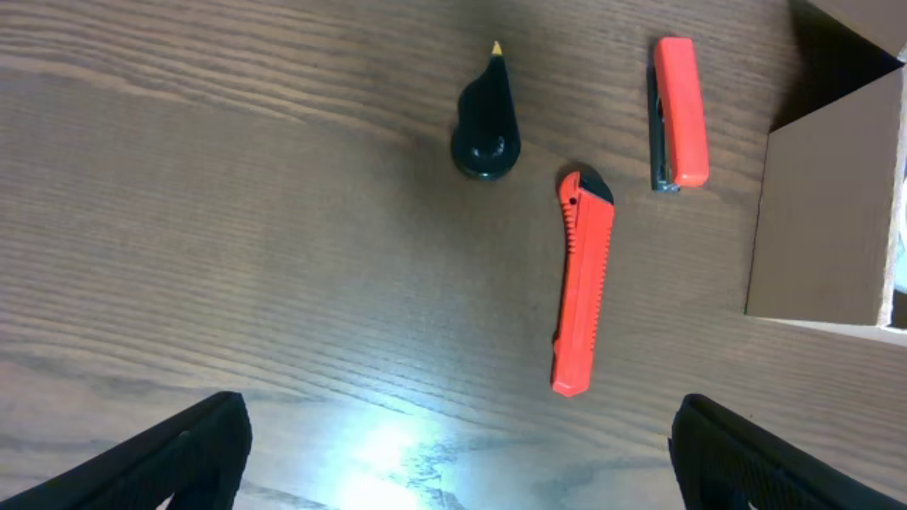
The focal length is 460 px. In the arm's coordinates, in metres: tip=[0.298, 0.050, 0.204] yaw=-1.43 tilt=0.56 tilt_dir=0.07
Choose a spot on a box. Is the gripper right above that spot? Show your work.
Box: at (836, 156)
Where the gripper would land: (440, 340)
Gap right in the image ≈ 0.227 m
Gap up in the image ≈ 0.110 m
Image right, in the arm's axes = (cos(yaw), sin(yaw)) = (cos(-1.43), sin(-1.43)) = (0.140, -0.990)
Image up, in the arm's axes = (-sin(yaw), cos(yaw)) = (0.990, 0.140)
Move = gap right × image right + gap up × image up = 0.227 × (0.140, -0.990) + 0.110 × (0.990, 0.140) = (0.141, -0.209) m
Target = tip + move = (0.298, 0.050) + (0.141, -0.209) = (0.439, -0.159) m
Distance to move = √(0.141² + (-0.209)²) = 0.252 m
Lined up (within 0.02 m)? 0.252 ≥ 0.02, so no
